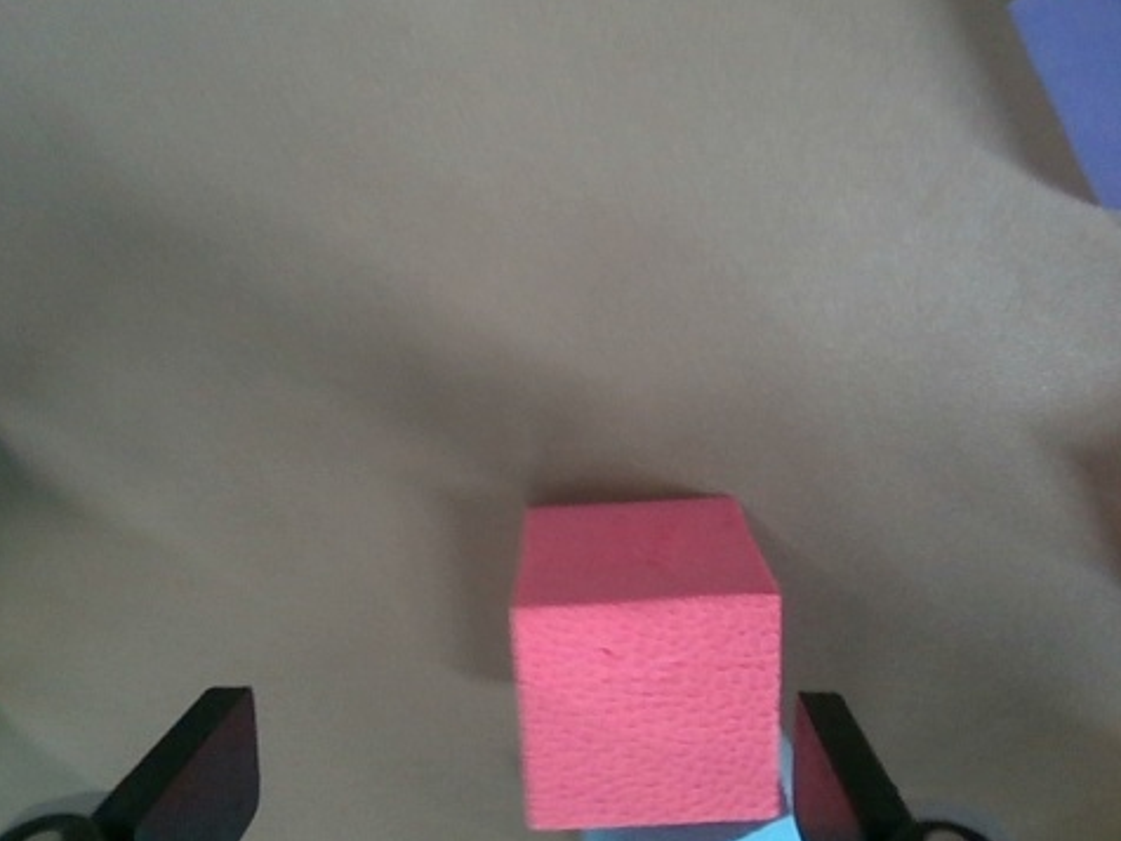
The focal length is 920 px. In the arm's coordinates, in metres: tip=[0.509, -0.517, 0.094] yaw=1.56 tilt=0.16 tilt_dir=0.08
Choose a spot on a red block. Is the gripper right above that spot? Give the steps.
Red block: at (646, 651)
Spot straight below the gripper: (532, 639)
Offset right in the image ≈ 0.025 m
Offset up in the image ≈ -0.004 m
Image right, in the arm's axes = (cos(yaw), sin(yaw)) = (cos(1.56), sin(1.56)) = (0.011, 1.000)
Image up, in the arm's axes = (-sin(yaw), cos(yaw)) = (-1.000, 0.011)
Move = offset right × image right + offset up × image up = 0.025 × (0.011, 1.000) + (-0.004) × (-1.000, 0.011) = (0.004, 0.025) m
Goal = tip + move = (0.509, -0.517) + (0.004, 0.025) = (0.513, -0.492) m
Distance to move = √(0.004² + 0.025²) = 0.025 m
Lined up (within 0.02 m)? 0.025 ≥ 0.02, so no
